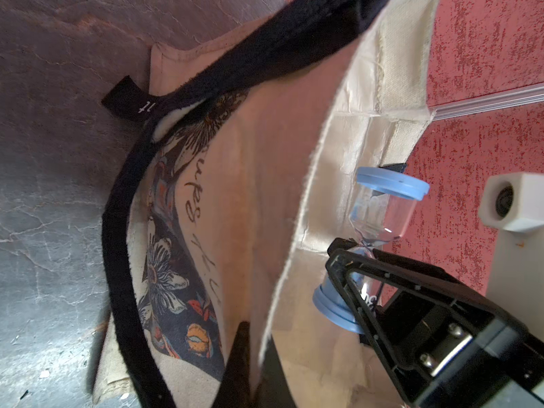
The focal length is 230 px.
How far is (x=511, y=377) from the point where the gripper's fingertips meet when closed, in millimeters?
125

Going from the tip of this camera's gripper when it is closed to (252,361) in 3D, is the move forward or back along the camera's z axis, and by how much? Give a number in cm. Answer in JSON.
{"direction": "back", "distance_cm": 2.3}

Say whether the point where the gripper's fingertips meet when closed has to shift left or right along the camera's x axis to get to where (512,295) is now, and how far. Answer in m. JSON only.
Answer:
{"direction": "right", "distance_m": 0.151}

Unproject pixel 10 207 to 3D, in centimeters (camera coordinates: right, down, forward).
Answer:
(-19.5, 0.3, 15.3)

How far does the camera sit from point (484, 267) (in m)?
0.67

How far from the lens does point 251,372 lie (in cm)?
7.0

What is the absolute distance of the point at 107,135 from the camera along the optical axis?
20.4 centimetres

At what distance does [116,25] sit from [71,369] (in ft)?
0.98

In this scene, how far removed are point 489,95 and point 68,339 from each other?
3.353ft

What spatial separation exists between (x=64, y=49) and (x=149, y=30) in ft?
0.30

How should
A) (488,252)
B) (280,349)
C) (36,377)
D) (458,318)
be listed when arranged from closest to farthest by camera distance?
(458,318) < (36,377) < (280,349) < (488,252)

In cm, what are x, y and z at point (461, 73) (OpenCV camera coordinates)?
(48.8, -31.7, 63.4)

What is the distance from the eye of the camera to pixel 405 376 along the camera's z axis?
0.448 feet

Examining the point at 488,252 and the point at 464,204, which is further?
the point at 464,204

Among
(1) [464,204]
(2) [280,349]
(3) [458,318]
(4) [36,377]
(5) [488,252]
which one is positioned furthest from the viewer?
(1) [464,204]

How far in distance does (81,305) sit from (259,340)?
0.679ft

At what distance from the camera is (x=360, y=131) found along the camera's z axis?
0.821ft

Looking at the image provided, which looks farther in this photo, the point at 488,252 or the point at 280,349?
the point at 488,252

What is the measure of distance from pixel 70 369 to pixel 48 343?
1.19 inches

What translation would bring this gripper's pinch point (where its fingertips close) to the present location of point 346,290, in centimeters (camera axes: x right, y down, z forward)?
(5.6, 0.4, 5.9)

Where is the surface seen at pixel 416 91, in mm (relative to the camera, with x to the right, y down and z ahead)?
(117, -86, 198)

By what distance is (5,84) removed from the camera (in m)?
0.15

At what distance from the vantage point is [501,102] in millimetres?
695

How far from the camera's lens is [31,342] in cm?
16.4

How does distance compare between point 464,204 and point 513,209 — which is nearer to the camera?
point 513,209

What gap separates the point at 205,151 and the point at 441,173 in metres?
0.86

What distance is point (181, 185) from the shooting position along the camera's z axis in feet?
0.44
